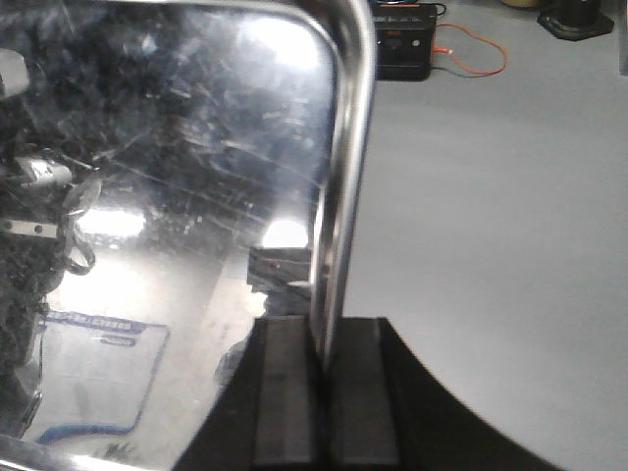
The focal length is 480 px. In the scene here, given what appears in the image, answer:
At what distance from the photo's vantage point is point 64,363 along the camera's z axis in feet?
0.665

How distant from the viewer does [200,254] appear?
0.192m

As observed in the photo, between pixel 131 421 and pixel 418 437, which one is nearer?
pixel 418 437

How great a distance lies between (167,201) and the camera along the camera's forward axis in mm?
194

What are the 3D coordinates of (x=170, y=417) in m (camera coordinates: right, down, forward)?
(-0.058, 0.080, 0.198)

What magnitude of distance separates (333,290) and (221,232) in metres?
0.089

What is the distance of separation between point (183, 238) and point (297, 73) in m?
0.078

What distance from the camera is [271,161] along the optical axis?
6.98 inches

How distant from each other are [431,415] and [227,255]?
12.5 cm

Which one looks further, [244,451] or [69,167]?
[69,167]

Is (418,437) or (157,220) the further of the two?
(157,220)

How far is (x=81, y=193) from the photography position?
0.198 meters

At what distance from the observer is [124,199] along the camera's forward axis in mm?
197

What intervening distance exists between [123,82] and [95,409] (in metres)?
0.132

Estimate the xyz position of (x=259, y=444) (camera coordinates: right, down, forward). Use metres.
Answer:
(-0.008, 0.035, 0.077)

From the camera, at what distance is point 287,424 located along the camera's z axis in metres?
0.083

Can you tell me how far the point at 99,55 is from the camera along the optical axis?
0.198 m
